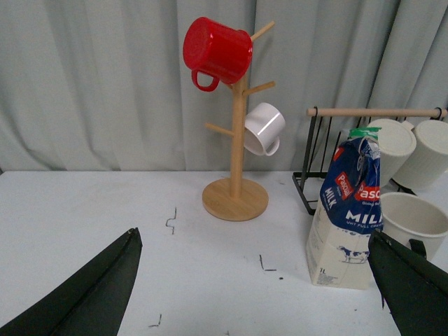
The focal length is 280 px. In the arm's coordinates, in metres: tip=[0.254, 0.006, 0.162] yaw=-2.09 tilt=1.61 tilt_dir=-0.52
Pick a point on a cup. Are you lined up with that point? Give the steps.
Cup: at (414, 219)
Spot straight below the gripper: below the image
Gap right in the image: about 0.289 m
Gap up in the image: about 0.260 m
Image right, in the arm's axes = (cos(yaw), sin(yaw)) = (cos(-2.09), sin(-2.09)) = (-0.496, -0.868)
Image up, in the arm's axes = (-sin(yaw), cos(yaw)) = (0.868, -0.496)
Move = gap right * image right + gap up * image up = 0.289 * (-0.496, -0.868) + 0.260 * (0.868, -0.496) = (0.082, -0.380) m
Target = tip + move = (0.254, 0.006) + (0.082, -0.380) = (0.336, -0.374) m
Length of the move = sqrt(0.082^2 + (-0.380)^2) = 0.389 m
Lined up (within 0.02 m)? 0.389 >= 0.02, so no
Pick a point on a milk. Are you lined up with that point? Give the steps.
Milk: at (348, 218)
Spot straight below the gripper: below the image
Gap right in the image: about 0.132 m
Gap up in the image: about 0.168 m
Image right, in the arm's axes = (cos(yaw), sin(yaw)) = (cos(-2.09), sin(-2.09)) = (-0.496, -0.868)
Image up, in the arm's axes = (-sin(yaw), cos(yaw)) = (0.868, -0.496)
Move = gap right * image right + gap up * image up = 0.132 * (-0.496, -0.868) + 0.168 * (0.868, -0.496) = (0.080, -0.198) m
Target = tip + move = (0.254, 0.006) + (0.080, -0.198) = (0.334, -0.192) m
Length of the move = sqrt(0.080^2 + (-0.198)^2) = 0.214 m
Lined up (within 0.02 m)? 0.214 >= 0.02, so no
